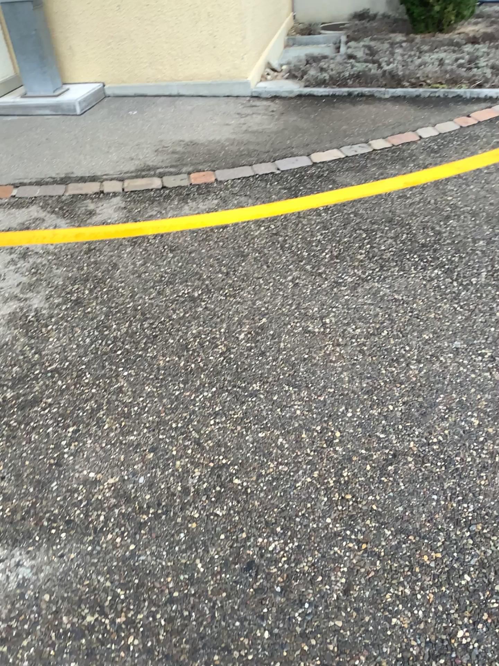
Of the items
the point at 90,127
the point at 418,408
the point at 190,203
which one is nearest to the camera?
the point at 418,408

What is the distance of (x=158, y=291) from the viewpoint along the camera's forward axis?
102 inches

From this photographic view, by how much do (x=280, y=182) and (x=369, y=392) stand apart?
1.94m

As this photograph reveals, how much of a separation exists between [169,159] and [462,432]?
2.87 meters

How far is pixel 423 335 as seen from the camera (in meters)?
2.28

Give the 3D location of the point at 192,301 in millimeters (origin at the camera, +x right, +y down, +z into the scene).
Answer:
(-256, -110, 2520)

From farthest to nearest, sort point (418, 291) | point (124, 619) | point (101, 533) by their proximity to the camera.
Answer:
point (418, 291)
point (101, 533)
point (124, 619)

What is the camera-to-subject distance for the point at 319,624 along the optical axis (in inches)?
54.2

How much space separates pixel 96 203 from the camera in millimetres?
3398

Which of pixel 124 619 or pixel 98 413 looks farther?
pixel 98 413

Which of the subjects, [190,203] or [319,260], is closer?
[319,260]

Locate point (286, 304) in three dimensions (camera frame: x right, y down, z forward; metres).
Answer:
(0.17, -0.10, 2.48)

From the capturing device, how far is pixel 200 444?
6.10 ft

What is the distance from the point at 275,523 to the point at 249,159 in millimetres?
2872

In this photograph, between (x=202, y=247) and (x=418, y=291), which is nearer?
(x=418, y=291)

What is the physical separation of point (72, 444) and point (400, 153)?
3065mm

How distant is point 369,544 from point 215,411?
699 mm

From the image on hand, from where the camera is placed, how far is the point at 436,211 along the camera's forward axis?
318 centimetres

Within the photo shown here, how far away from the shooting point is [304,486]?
1714mm

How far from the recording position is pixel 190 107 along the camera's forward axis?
4.97 metres

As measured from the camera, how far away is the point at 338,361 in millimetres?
2170

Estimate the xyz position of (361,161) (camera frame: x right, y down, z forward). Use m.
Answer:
(0.78, -1.13, 3.78)

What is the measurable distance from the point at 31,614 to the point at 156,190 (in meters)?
2.63
